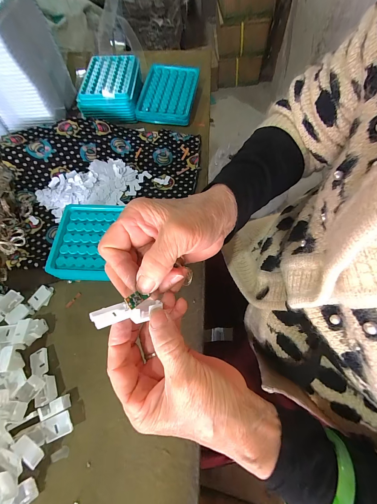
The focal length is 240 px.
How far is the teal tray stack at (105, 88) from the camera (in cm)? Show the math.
Opposite edges: (109, 55), (109, 122)
Actual size ≈ 12.3 cm
Size in pixels = 122 - 55 = 67 px
Distance from the camera = focal length × actual size / size in pixels = 240 × 12.3 / 67 = 44.1 cm
